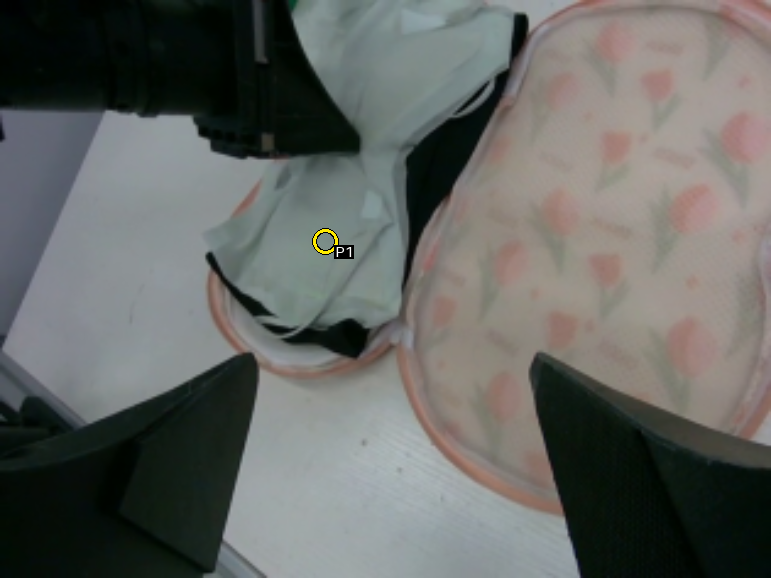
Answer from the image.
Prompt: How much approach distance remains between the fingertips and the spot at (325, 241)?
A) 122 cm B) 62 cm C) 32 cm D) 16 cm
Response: D

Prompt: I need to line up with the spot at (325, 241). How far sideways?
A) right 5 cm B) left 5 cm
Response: B

